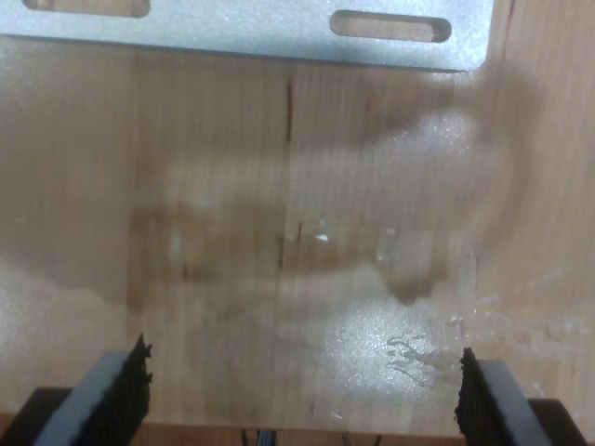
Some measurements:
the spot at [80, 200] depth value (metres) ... 0.150
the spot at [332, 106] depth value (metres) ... 0.147
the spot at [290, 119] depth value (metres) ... 0.147
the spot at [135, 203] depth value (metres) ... 0.151
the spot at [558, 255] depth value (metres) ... 0.160
